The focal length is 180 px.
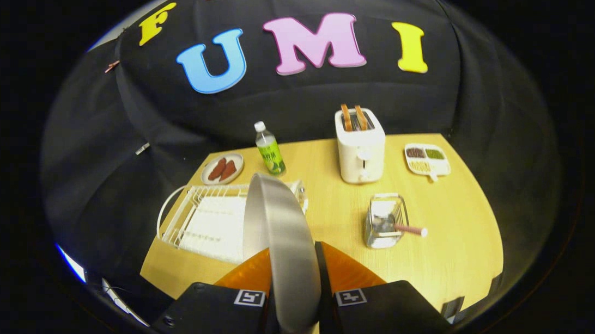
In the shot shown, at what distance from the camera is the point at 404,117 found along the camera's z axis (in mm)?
672

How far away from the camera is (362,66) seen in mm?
542

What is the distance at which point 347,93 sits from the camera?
630mm

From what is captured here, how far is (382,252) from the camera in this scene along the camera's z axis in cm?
30.6

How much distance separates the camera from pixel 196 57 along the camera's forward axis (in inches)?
20.11

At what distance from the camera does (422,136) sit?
0.592 metres

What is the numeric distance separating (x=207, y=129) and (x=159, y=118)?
0.325 m

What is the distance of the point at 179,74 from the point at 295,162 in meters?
0.703

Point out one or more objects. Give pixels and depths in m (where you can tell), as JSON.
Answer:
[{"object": "divided white tray", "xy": [427, 160], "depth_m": 0.459}, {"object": "white two-slot toaster", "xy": [360, 148], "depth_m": 0.399}, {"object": "wire basket", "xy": [384, 222]}, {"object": "pink-handled spoon", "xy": [409, 229], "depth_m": 0.261}, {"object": "wooden table", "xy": [455, 243]}, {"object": "grey metal plate", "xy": [284, 233]}]

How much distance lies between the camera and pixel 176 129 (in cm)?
78.7

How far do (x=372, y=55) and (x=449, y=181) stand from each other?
0.573m

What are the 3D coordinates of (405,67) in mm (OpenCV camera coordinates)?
(427, -471, 510)

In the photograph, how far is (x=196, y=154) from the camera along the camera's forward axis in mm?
911

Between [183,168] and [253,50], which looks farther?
[183,168]

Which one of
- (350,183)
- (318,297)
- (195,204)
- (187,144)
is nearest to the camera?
(318,297)

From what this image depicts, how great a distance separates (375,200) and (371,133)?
188 mm

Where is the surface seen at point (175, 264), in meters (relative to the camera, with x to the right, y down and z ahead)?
(-0.373, 0.329, 0.363)

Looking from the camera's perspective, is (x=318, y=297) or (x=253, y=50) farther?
(x=253, y=50)
